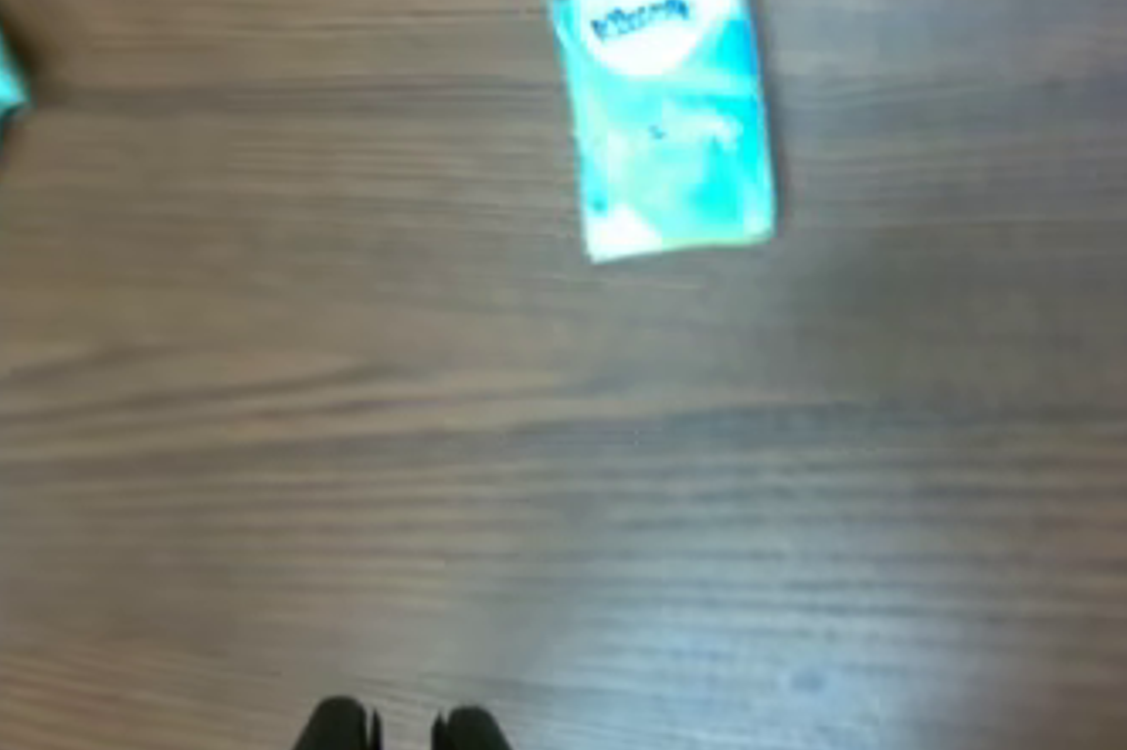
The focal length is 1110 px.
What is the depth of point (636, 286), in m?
0.33
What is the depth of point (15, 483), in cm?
42.8
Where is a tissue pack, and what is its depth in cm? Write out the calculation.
Location: (667, 106)
Opposite edges: (571, 124), (766, 95)
Span in the image = √((766 − 571)² + (124 − 95)²) = 197 px
Actual span ≈ 5.1 cm
Depth = focal length × actual span ÷ span in the image = 1110 × 5.1 ÷ 197 = 28.7 cm
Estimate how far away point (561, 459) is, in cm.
35.2
